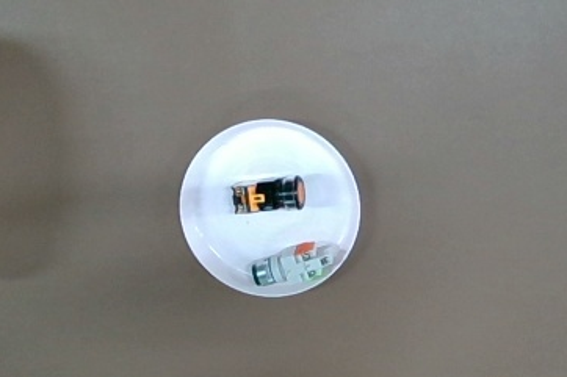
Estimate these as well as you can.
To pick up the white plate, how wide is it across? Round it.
That'd be about 18 cm.
